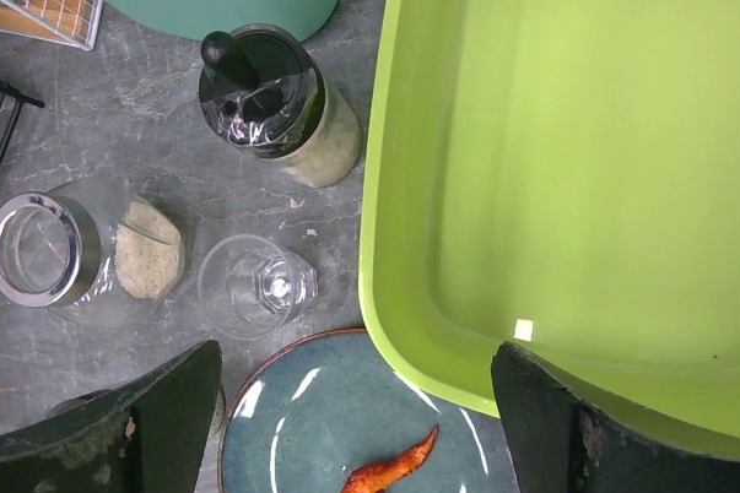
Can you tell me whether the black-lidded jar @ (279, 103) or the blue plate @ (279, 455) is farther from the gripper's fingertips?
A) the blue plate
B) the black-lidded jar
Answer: A
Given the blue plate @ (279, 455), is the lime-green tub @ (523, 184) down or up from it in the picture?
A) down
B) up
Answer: B
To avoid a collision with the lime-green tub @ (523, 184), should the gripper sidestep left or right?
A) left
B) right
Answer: A
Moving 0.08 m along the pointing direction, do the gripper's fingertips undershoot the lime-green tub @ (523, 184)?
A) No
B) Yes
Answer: B
